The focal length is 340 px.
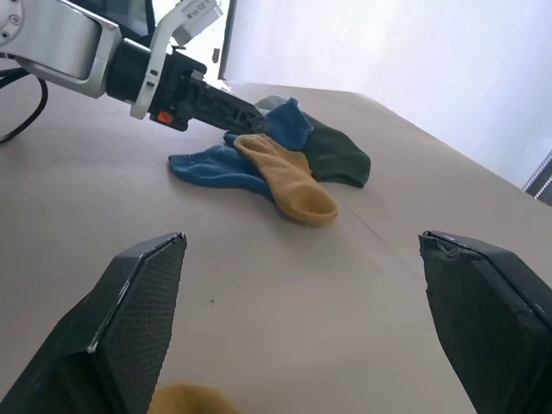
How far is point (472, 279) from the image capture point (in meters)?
0.07

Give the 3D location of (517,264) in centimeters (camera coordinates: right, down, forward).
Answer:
(5.2, 1.2, 7.1)

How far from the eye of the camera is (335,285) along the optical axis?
0.29 metres

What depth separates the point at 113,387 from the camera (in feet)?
0.20

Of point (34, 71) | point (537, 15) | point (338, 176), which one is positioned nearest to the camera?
point (34, 71)

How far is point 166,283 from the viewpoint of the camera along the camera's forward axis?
88 mm

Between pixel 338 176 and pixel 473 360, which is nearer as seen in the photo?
pixel 473 360

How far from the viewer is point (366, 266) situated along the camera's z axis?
0.33 m

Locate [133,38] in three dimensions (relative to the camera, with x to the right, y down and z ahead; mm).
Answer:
(-134, -164, 329)

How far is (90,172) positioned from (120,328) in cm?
31.5

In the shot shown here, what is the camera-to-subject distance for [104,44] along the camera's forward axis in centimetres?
27.2

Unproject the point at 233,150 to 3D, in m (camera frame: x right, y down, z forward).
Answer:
(-0.046, -0.069, 0.416)

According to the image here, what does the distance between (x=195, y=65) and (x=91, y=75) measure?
0.09 metres

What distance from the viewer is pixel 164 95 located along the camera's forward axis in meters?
0.30

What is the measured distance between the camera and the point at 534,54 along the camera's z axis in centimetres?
72.0

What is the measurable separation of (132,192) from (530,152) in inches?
32.51

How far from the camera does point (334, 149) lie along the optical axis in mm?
466

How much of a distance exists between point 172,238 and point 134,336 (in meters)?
0.03

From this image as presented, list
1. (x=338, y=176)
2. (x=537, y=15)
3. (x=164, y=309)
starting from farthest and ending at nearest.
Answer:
(x=537, y=15)
(x=338, y=176)
(x=164, y=309)

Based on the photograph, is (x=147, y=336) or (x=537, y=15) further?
(x=537, y=15)

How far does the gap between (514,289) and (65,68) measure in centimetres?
31.4

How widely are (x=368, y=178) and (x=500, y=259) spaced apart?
0.39m

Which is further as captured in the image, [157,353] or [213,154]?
[213,154]
